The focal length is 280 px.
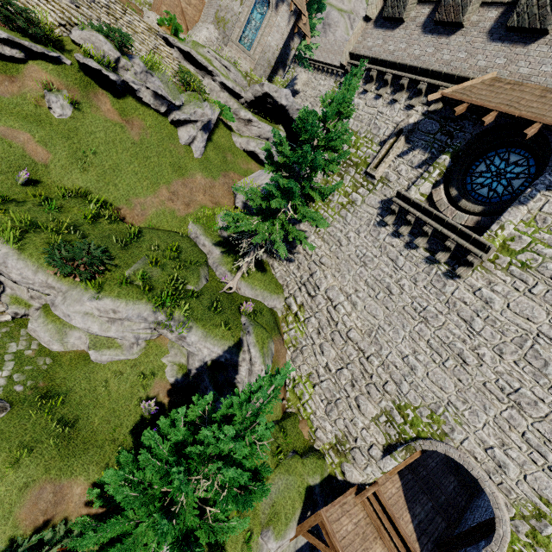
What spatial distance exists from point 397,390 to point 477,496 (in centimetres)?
949

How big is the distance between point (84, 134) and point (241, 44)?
16868 mm

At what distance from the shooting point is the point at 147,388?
1028 cm

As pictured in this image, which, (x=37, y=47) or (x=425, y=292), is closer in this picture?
(x=425, y=292)

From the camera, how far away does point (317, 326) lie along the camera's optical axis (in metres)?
13.3

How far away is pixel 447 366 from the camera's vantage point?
9766mm

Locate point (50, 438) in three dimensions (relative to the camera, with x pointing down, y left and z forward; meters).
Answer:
(4.78, 6.63, 8.12)

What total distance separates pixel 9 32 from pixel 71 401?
15323mm

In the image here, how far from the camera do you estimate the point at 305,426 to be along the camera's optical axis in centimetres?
1259

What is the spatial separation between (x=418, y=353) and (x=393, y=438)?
3.50 metres

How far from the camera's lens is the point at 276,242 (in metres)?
11.2

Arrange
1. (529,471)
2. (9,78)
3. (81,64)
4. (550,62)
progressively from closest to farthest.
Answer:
1. (529,471)
2. (550,62)
3. (9,78)
4. (81,64)

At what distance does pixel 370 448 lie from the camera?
11.0 meters

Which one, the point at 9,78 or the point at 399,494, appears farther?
the point at 9,78

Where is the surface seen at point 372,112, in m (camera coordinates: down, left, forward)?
(-7.98, -4.69, 13.47)

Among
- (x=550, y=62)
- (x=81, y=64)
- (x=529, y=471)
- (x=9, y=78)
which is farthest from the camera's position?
(x=81, y=64)

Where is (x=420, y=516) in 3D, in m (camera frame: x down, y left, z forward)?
(9.52, -5.73, 10.94)

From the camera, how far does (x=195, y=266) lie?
13.3 meters

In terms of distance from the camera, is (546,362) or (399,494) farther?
(399,494)

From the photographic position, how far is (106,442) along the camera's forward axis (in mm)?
8961

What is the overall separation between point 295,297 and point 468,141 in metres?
9.61

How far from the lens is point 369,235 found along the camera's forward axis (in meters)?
12.7

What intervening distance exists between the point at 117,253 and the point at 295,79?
37.2m
